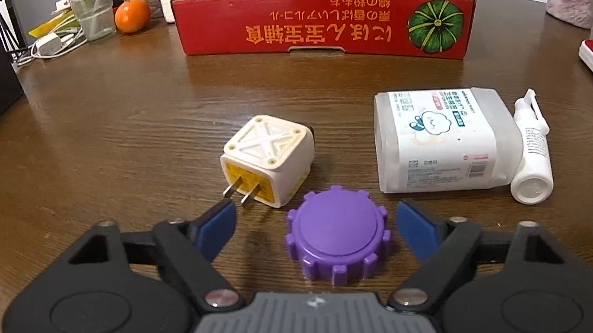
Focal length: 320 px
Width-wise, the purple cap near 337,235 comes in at 4.9 centimeters.
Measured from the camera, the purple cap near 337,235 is 14.8 centimeters away.
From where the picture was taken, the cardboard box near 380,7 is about 29.8 centimeters away.
